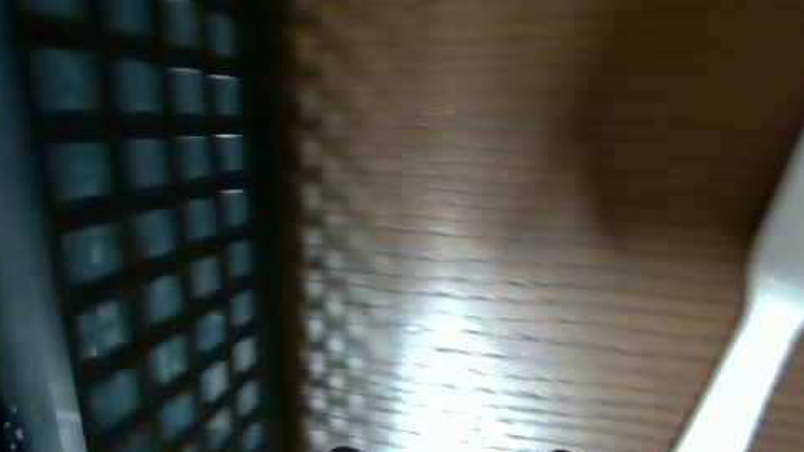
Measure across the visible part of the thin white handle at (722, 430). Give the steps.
Real span ~ 1.7 cm
Edge pixels: (691, 417), (749, 442)
Span in pixels = sqrt((749 - 691)**2 + (442 - 417)**2) = 63 px
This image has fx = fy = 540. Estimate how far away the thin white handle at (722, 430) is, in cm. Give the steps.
Depth = focal length * real span / span in pixels = 540 * 1.7 / 63 = 14.6 cm
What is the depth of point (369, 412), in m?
0.161
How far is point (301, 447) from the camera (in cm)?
16.8
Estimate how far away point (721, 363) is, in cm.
13.9
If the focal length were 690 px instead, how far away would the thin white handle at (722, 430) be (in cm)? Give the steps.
Depth = focal length * real span / span in pixels = 690 * 1.7 / 63 = 18.6 cm
